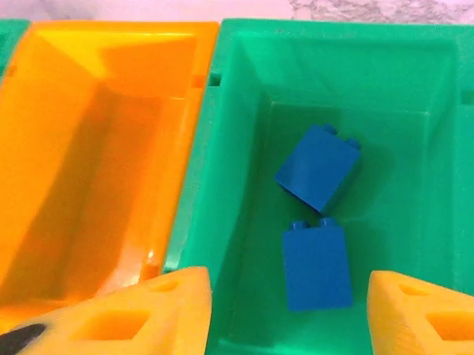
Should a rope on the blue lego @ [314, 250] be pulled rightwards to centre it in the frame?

no

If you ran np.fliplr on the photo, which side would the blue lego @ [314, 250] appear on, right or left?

left

